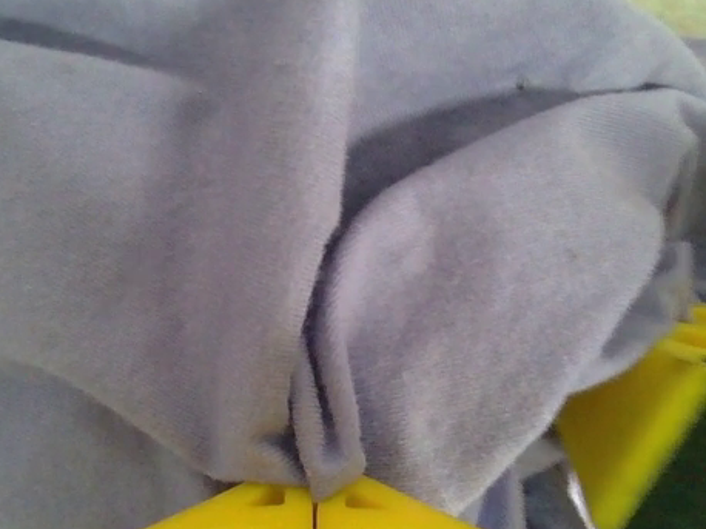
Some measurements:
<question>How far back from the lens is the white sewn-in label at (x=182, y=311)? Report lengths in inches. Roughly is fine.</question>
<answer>Not in this picture.</answer>
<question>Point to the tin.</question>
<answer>Not found.</answer>
